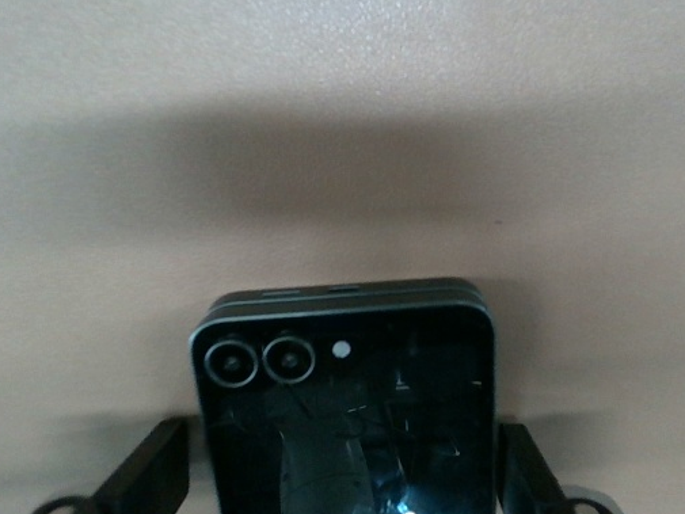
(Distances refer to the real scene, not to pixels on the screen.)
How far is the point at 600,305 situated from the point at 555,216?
28 millimetres

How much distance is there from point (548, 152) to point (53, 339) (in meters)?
0.131

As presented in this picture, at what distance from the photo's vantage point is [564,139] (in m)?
0.119

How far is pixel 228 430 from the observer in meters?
0.131

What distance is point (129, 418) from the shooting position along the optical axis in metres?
0.145

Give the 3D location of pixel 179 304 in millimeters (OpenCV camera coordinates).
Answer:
(-40, 12, 134)

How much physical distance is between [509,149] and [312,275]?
56 millimetres

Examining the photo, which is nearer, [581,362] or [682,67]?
[682,67]

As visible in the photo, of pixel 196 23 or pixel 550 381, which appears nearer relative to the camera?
pixel 196 23

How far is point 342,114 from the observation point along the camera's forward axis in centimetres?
11.8

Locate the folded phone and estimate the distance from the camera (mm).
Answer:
(346, 434), 131 mm

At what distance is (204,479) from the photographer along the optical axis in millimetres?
152

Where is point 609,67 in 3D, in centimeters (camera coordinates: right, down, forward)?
(6.1, -4.3, 11.3)

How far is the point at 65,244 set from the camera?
130 mm

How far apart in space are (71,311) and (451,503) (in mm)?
108

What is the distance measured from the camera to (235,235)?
0.128 m

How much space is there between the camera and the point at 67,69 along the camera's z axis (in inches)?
4.57
